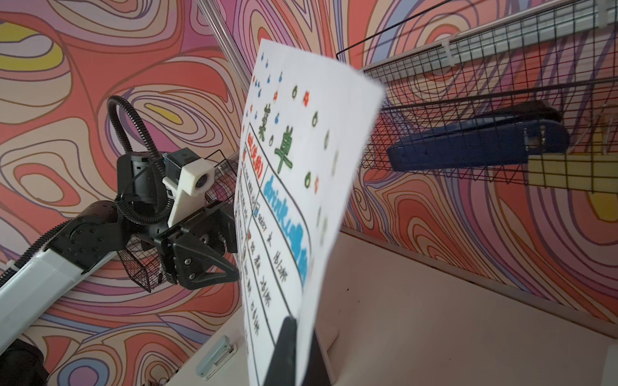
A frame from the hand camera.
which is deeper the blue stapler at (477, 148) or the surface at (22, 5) the surface at (22, 5)
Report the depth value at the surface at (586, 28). 251 millimetres
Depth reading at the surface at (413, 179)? 602 millimetres
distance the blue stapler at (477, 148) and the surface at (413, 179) 341 millimetres
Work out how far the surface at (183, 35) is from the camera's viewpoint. 714 millimetres
